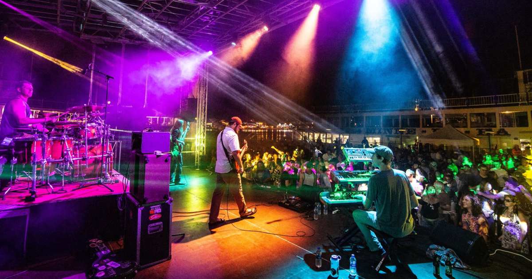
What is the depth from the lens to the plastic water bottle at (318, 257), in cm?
310.0
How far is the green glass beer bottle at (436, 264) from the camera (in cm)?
297.1
